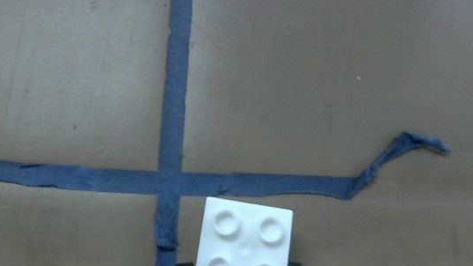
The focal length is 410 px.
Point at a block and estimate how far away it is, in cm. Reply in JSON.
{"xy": [243, 249], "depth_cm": 14.4}
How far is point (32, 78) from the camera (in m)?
0.18
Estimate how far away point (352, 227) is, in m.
0.17
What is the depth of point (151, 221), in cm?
17.0
